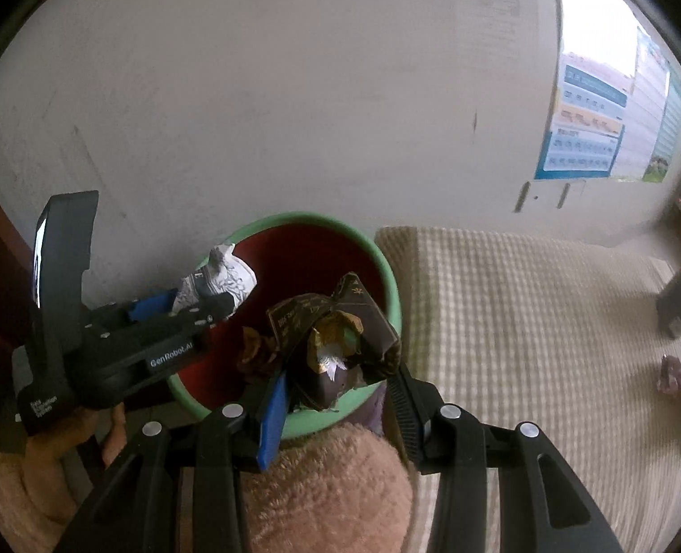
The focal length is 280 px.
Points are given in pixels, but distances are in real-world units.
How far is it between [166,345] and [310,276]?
0.265 metres

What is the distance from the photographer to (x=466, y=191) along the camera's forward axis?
0.479 meters

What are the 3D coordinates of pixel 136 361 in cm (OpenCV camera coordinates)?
(-9.3, 3.7, 9.5)

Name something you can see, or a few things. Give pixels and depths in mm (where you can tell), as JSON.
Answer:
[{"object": "fuzzy pink cushion", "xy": [320, 496], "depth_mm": 123}, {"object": "dark mug", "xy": [673, 308]}, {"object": "white wrapper", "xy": [222, 277], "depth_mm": 201}, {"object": "crumpled dark brown wrapper", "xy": [338, 331], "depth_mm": 95}, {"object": "pink wrapper", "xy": [673, 380]}, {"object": "checked mat", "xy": [517, 312], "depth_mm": 234}]

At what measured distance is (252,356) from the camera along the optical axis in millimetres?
358

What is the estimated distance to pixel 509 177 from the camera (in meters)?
0.465

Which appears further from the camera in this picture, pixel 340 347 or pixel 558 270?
pixel 558 270

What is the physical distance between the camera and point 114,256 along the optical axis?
39.1 cm

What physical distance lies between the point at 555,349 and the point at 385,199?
0.354 metres

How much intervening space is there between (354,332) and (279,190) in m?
0.359

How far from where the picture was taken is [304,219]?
1.029ft

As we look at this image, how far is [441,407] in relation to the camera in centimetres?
7.3

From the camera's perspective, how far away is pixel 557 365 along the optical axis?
0.633ft

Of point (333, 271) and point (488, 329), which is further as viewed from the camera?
point (333, 271)

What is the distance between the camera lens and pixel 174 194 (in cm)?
35.4

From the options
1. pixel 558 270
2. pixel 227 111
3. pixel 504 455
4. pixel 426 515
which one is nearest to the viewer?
pixel 504 455

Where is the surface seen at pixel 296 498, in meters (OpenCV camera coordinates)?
(-0.026, 0.130, 0.121)

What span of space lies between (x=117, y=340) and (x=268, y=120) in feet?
1.057
